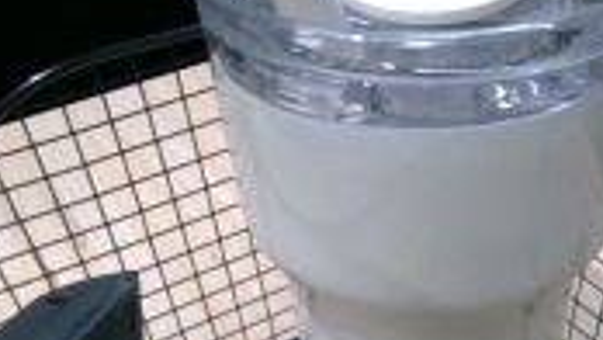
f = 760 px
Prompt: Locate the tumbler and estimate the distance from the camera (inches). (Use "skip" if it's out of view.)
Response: (x=434, y=255), 5.9 in

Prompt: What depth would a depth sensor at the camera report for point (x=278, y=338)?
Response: 14.2 in

